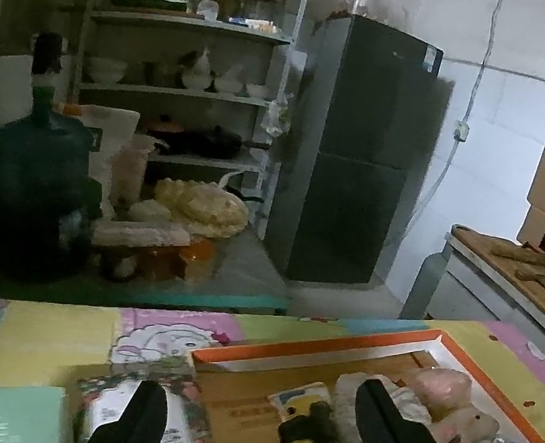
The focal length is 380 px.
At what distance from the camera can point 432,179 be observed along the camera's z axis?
2.067m

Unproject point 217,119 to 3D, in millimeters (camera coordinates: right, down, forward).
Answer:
(-304, -576, 2085)

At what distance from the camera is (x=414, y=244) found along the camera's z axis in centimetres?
217.5

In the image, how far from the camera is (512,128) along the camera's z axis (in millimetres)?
1544

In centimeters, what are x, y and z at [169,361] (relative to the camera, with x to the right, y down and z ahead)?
(-9.1, 12.1, 31.0)

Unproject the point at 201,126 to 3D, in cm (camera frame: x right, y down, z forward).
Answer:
(-38.9, -53.6, 206.9)

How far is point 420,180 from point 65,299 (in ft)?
6.494

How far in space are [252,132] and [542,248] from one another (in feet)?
5.300

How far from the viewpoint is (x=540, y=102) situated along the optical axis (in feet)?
4.532

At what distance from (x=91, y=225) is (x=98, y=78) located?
3.435ft

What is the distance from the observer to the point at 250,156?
6.603 feet

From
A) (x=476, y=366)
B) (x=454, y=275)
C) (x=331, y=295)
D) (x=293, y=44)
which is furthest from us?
(x=331, y=295)

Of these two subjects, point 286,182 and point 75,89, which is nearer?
point 75,89

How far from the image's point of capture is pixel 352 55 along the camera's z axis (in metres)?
1.664

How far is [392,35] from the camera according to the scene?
162.9cm

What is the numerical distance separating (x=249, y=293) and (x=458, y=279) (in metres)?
0.714

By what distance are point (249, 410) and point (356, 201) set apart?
1.856 meters

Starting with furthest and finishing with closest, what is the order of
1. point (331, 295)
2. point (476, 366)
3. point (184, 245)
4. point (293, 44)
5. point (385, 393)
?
point (331, 295), point (293, 44), point (184, 245), point (476, 366), point (385, 393)

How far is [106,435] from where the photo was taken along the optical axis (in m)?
0.075

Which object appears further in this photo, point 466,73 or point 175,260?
point 466,73

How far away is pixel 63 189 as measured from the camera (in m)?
0.802

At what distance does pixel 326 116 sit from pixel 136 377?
1.718 metres

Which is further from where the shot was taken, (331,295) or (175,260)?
(331,295)
